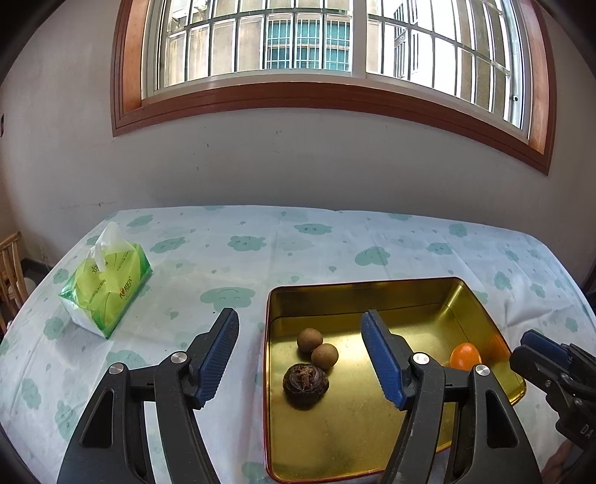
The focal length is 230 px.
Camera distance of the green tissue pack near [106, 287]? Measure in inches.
8.0 inches
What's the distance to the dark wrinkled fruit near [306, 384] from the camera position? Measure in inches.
6.4 inches
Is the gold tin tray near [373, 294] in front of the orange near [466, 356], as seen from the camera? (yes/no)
No
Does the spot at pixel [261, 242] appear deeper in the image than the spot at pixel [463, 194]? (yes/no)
No
